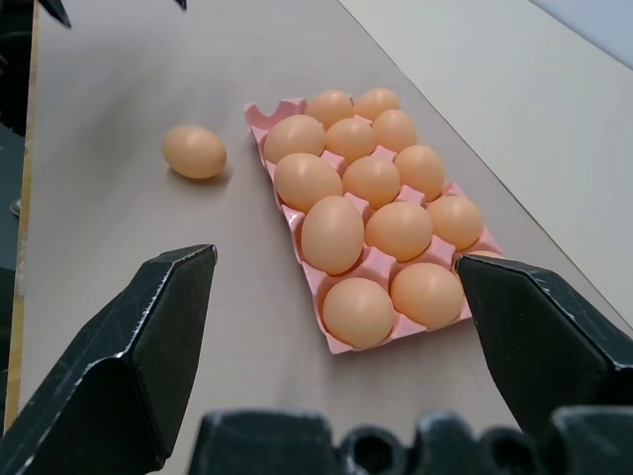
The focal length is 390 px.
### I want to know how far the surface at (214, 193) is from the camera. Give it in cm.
29.9cm

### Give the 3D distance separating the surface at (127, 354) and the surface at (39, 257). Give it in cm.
23.8cm

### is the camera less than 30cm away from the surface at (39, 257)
yes

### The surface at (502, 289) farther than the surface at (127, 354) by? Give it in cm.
2.5cm

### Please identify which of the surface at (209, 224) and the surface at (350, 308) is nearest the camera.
the surface at (350, 308)

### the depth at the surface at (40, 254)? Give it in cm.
24.7cm

